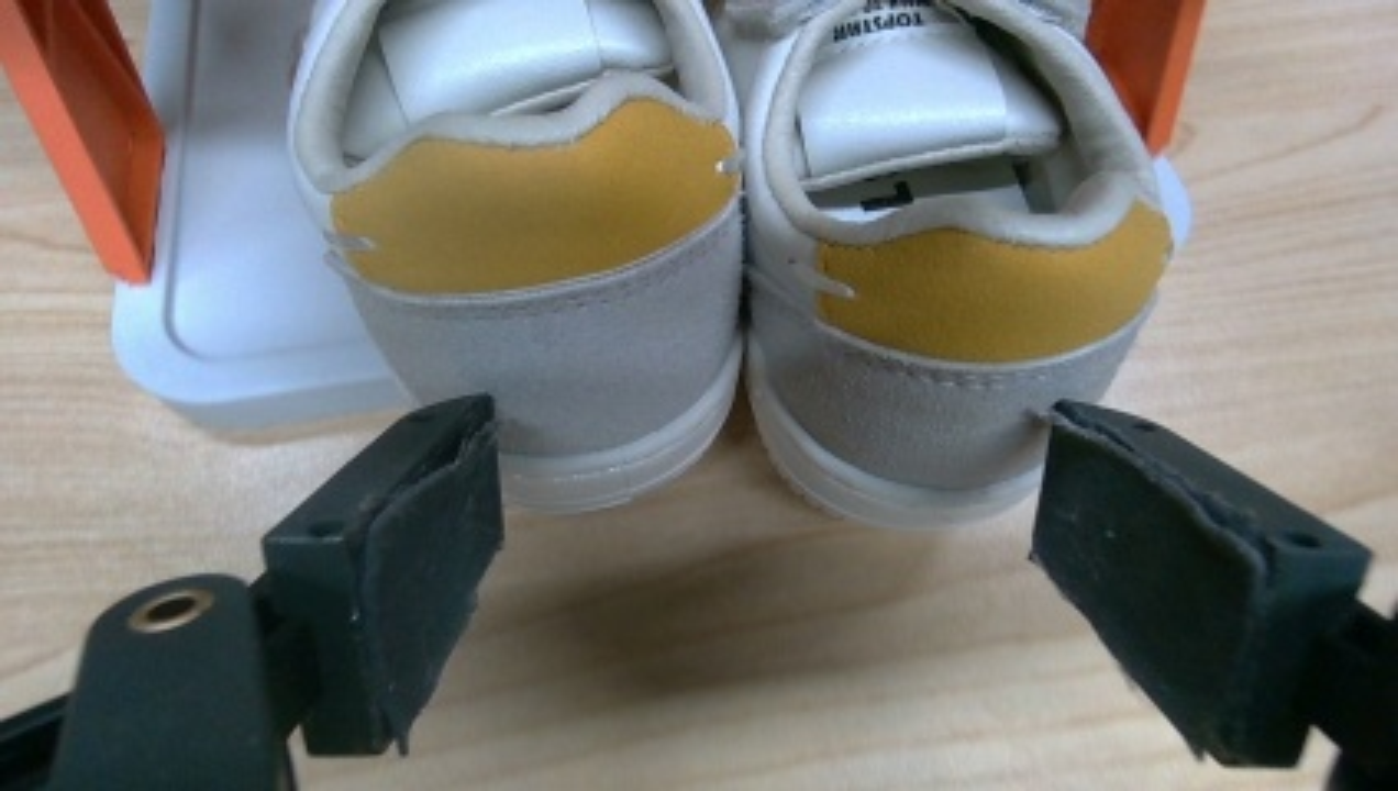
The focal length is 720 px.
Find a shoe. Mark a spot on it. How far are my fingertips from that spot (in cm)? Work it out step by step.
Where the fingertips would meet: at (760, 443), depth ≈ 11.4 cm
Shoe: at (516, 126), depth ≈ 6.6 cm
Forward = object depth − fingertip depth = 6.6 − 11.4 = -4.8 cm
Right of the fingertips ≈ -2.6 cm
Down from the fingertips ≈ -3.2 cm
Total distance = √(forward² + right² + down²) = √((-4.8)² + (-2.6)² + (-3.2)²) = 6.3 cm
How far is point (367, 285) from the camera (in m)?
0.078
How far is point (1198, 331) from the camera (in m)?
0.173
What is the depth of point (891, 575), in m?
0.142
